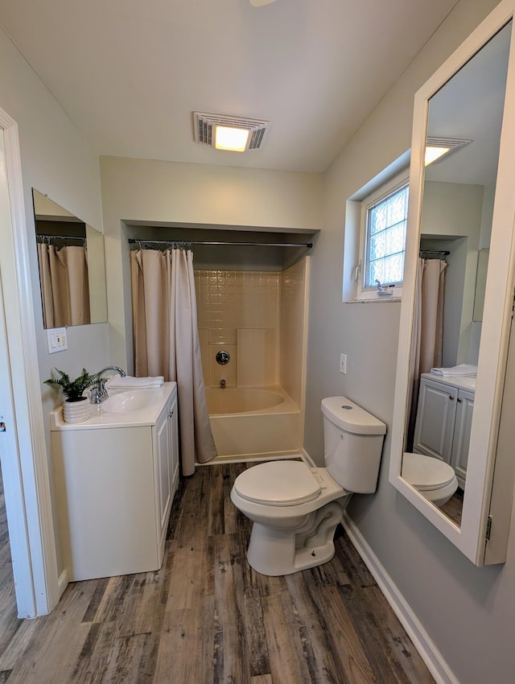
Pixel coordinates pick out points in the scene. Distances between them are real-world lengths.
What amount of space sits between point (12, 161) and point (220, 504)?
2.16m

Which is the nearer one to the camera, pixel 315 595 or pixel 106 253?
pixel 315 595

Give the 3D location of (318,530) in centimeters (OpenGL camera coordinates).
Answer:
(34, -106, -162)

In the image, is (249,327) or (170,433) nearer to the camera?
(170,433)

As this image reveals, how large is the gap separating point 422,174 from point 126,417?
1.67 meters

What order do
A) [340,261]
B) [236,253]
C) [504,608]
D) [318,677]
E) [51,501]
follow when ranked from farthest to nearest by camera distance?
1. [236,253]
2. [340,261]
3. [51,501]
4. [318,677]
5. [504,608]

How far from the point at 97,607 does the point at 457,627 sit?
58.4 inches

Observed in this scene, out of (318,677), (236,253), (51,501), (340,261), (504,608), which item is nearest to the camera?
(504,608)

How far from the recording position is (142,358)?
90.7 inches

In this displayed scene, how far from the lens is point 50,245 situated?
54.8 inches

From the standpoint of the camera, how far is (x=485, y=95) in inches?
33.0

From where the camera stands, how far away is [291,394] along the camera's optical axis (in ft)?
9.52

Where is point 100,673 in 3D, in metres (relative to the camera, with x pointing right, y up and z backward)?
(-0.58, -1.24, -1.07)

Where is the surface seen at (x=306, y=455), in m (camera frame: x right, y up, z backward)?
(0.43, -1.00, -2.53)

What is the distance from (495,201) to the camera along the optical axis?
0.79 meters

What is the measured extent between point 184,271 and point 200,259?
0.98m

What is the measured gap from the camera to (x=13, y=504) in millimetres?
1211

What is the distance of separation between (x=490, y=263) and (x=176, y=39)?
1370mm

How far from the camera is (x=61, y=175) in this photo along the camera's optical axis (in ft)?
4.81

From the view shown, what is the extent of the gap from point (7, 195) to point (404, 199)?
1.71 metres

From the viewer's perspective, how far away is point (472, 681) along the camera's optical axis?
0.93 metres

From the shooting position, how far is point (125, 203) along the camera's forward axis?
6.43 ft

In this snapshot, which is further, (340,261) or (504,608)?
(340,261)
